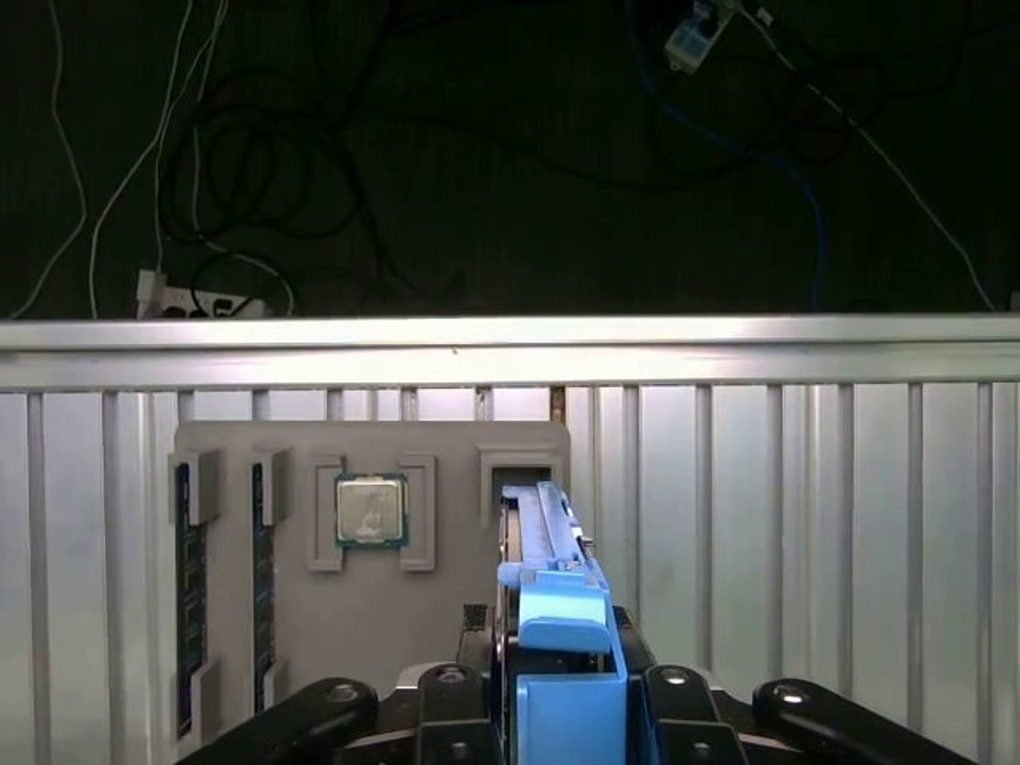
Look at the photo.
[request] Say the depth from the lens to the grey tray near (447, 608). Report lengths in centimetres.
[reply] 33.2
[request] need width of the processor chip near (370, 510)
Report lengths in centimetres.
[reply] 3.5
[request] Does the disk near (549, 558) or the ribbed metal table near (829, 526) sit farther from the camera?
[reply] ribbed metal table
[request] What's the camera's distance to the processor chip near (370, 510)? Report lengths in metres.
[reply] 0.318
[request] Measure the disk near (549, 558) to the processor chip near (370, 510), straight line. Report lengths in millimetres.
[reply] 173
